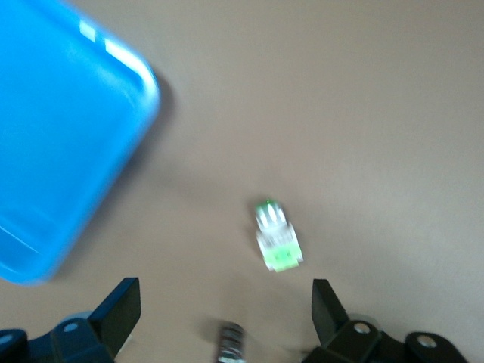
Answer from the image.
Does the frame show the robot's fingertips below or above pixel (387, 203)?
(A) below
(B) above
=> A
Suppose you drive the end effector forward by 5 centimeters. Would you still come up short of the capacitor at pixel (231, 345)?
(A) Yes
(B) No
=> A
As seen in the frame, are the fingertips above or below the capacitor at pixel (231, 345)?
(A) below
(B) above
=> B
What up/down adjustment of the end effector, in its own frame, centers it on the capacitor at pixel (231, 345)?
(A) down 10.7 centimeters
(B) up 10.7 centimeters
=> A
